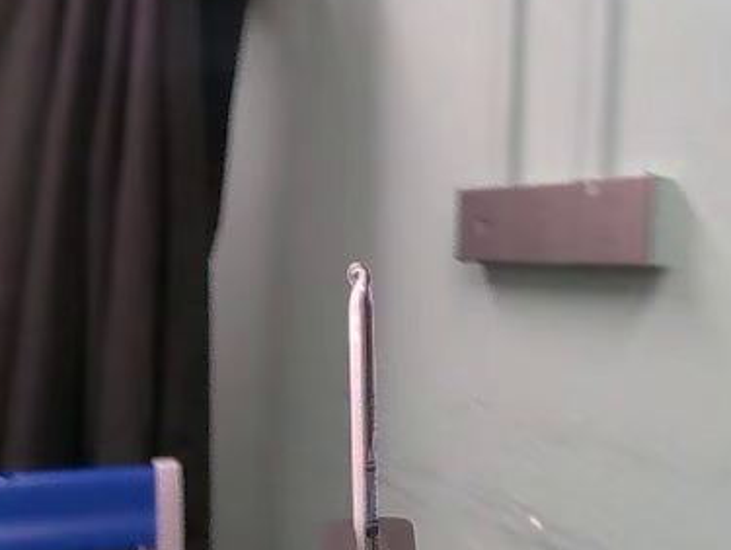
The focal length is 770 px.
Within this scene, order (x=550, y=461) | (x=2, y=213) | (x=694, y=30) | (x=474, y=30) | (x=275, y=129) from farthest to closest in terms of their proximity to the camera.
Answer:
(x=275, y=129) > (x=2, y=213) > (x=474, y=30) > (x=550, y=461) > (x=694, y=30)

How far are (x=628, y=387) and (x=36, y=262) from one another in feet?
2.763

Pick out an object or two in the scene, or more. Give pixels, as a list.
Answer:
- rod [361,449]

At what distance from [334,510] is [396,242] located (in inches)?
17.13

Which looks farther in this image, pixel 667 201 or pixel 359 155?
pixel 359 155

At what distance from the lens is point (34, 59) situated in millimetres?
1191

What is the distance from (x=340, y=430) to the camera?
1.192 metres

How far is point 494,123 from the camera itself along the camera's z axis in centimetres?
94.1

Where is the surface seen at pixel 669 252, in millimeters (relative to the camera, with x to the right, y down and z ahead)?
(288, -21, 745)

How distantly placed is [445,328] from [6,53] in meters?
0.829

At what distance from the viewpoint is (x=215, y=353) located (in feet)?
5.178

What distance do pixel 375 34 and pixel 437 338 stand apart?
0.472 meters

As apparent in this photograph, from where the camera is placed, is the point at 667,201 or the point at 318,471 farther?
the point at 318,471

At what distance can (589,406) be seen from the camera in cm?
81.4

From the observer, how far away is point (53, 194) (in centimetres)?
112.5

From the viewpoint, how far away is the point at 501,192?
0.879 meters

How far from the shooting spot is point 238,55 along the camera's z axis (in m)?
1.233

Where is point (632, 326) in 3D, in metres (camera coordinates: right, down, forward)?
(0.263, 0.051, 0.776)
